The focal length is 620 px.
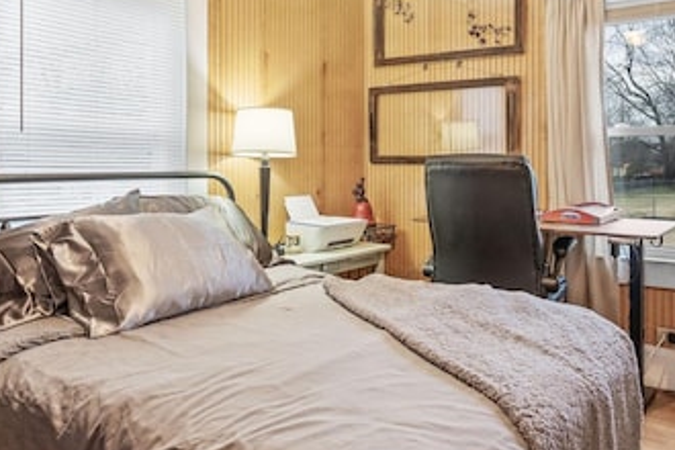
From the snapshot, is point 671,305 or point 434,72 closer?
point 671,305

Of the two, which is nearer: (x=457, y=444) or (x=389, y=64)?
(x=457, y=444)

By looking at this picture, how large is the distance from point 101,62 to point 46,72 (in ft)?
0.86

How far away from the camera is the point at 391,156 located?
4.30 meters

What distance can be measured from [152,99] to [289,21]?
112cm

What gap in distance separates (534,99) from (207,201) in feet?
6.73

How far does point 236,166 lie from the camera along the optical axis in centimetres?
356

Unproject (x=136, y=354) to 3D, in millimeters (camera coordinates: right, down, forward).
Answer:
(-532, 339, 1775)

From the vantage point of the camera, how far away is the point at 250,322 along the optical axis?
2.05m

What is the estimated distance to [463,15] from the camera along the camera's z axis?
387 cm

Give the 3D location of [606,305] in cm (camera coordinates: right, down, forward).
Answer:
(144, 43, 322)

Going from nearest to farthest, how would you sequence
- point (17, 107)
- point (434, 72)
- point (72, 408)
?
point (72, 408) → point (17, 107) → point (434, 72)

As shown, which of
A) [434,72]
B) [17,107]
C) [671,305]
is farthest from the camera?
[434,72]

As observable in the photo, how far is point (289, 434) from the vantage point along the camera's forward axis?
122cm

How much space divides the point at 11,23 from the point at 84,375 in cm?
171

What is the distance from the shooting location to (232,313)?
85.0 inches

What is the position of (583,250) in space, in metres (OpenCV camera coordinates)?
(1.35, 0.14, 3.27)

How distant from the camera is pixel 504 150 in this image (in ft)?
12.4

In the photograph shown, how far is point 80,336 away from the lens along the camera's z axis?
1.96 meters

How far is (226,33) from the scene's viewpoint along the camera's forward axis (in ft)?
11.2

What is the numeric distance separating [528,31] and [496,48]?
234 millimetres

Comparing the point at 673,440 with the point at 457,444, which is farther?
the point at 673,440

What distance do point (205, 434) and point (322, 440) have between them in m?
0.25
